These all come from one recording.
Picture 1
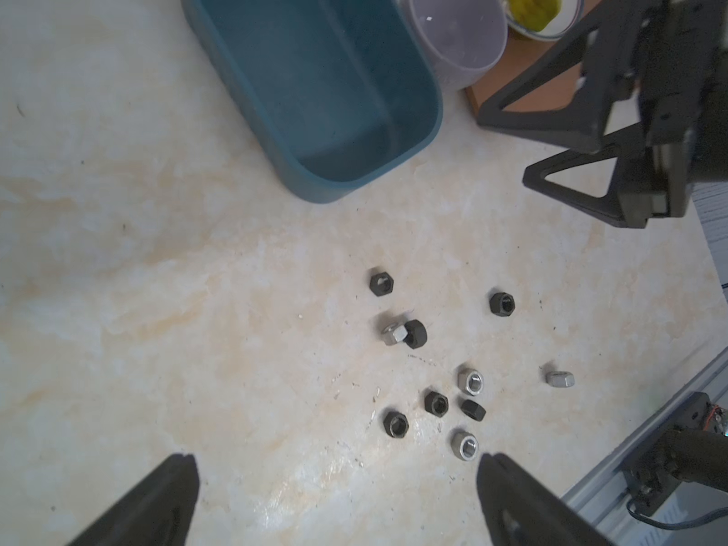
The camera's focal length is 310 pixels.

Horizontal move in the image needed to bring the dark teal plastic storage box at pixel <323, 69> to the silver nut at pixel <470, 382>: right.
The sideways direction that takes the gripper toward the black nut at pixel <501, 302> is right.
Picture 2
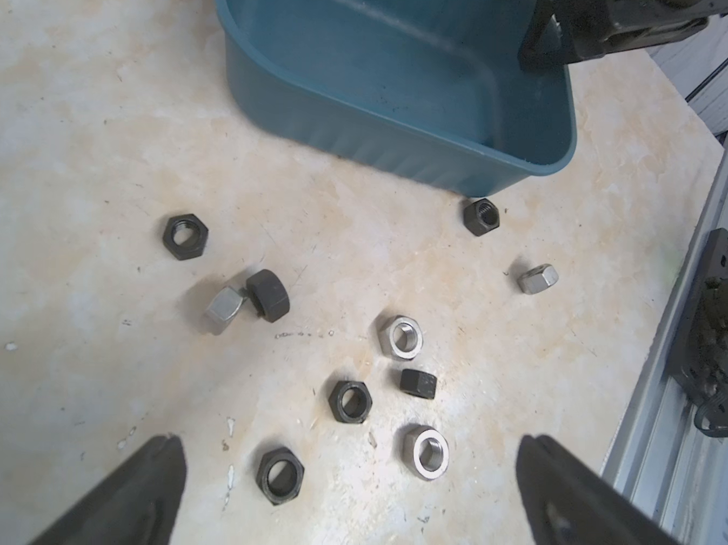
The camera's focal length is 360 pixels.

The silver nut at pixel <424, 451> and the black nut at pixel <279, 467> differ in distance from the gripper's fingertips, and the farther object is the silver nut.
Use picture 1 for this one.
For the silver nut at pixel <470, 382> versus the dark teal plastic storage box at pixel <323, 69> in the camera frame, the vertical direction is down.
